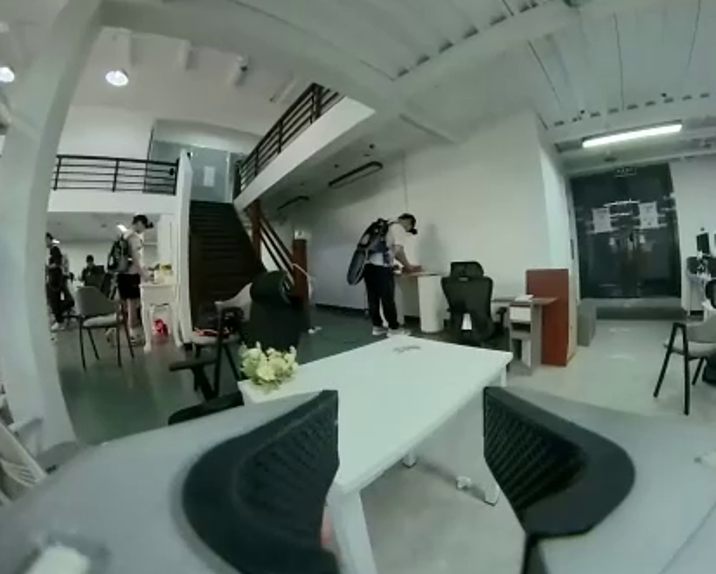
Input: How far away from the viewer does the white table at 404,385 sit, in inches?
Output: 30.5 in.
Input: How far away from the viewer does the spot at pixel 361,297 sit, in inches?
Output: 181.5 in.
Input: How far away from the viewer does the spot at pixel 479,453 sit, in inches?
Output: 49.3 in.
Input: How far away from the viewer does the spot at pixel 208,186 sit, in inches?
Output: 276.6 in.
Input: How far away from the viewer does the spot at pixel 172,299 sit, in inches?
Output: 113.4 in.
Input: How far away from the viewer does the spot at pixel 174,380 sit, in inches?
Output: 82.1 in.
